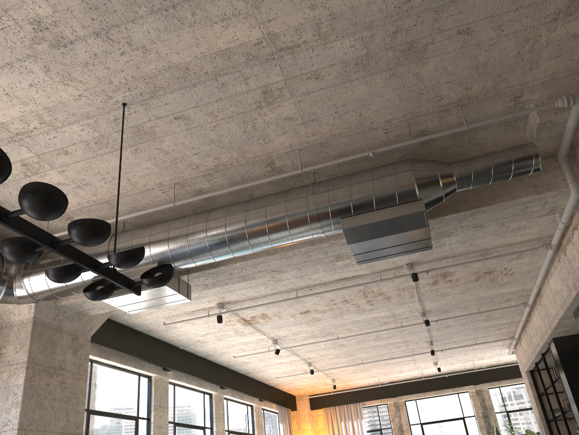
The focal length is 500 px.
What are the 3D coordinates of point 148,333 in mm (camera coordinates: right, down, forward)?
(-2162, 1781, 7685)

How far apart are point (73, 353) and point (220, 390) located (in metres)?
5.08

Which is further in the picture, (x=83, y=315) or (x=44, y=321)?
(x=83, y=315)

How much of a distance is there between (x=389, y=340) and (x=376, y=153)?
6.30 m

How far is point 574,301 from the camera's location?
6.22m

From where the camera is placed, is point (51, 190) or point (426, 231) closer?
point (51, 190)

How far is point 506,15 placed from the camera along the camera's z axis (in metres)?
3.10

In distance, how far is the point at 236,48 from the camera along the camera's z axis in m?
3.11

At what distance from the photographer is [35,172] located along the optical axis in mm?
4012

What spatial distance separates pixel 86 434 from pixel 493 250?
557 cm

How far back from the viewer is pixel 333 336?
29.5 ft

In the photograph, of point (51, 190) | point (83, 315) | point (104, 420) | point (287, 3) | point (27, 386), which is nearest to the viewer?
point (51, 190)

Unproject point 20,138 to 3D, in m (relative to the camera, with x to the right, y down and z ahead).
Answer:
(-1.95, -0.57, 3.63)

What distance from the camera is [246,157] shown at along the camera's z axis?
414 cm

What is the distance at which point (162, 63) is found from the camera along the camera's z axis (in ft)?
10.4

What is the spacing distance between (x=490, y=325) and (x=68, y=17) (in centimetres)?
902

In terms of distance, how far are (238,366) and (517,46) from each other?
856 centimetres

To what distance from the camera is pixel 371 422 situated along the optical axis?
14.1m

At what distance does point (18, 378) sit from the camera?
479 cm

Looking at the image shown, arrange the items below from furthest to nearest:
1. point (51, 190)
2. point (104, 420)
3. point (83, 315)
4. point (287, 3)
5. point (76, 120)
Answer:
1. point (104, 420)
2. point (83, 315)
3. point (76, 120)
4. point (287, 3)
5. point (51, 190)

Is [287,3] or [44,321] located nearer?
[287,3]

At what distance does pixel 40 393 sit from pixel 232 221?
2.68 meters

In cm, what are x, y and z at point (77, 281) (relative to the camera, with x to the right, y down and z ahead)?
(-193, 58, 457)
